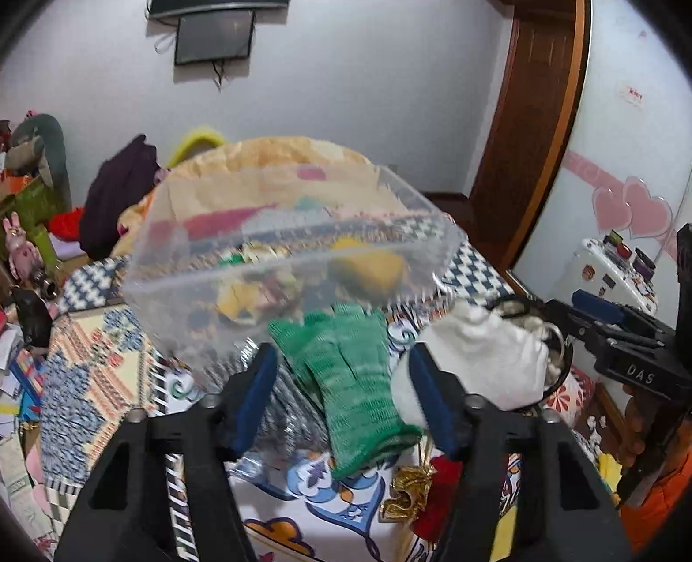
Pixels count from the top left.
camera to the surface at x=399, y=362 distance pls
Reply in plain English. The camera is 0.20 m from the surface at x=399, y=362.
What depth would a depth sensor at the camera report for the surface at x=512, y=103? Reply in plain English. The depth is 1.50 m.
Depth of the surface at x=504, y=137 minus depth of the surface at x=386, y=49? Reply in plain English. Something like 0.49 m.
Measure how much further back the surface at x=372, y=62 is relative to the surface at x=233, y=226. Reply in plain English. Around 0.96 m deeper.
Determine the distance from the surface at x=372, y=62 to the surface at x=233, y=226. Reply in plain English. Roughly 1.61 m.
